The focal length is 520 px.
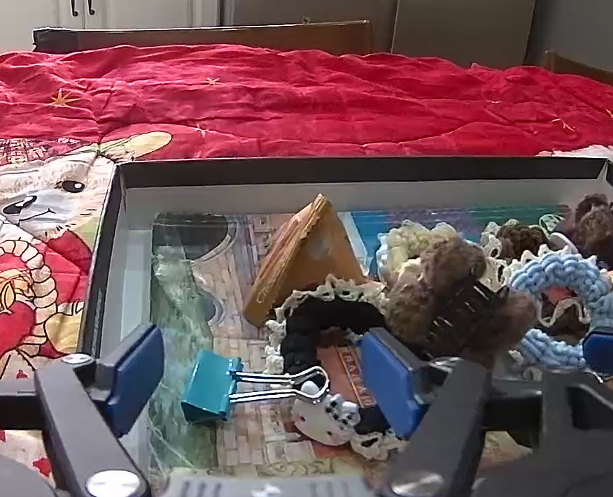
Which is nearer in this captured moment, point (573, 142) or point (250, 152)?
point (250, 152)

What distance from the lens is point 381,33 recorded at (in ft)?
4.353

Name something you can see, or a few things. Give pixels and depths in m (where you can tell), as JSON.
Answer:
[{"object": "black lace band", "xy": [330, 318]}, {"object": "teal clip", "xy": [213, 384], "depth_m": 0.172}, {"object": "tray", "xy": [344, 171], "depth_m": 0.274}]

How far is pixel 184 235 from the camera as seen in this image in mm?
251

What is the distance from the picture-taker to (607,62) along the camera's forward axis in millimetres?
1179

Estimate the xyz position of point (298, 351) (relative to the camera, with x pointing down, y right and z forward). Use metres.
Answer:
(0.038, -0.003, 0.187)

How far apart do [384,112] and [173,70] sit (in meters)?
0.198

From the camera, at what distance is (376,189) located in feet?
0.921

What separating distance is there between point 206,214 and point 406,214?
109mm

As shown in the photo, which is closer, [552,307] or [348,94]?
[552,307]

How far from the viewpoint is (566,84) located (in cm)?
57.4

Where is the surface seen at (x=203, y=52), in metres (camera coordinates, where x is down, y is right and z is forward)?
(-0.198, -0.102, 0.493)

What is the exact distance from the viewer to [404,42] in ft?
4.442

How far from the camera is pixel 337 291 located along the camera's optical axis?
201 millimetres

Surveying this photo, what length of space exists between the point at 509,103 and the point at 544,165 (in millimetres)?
220

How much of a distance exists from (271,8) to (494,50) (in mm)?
679

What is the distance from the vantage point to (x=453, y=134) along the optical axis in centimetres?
40.3

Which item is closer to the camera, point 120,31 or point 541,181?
point 541,181
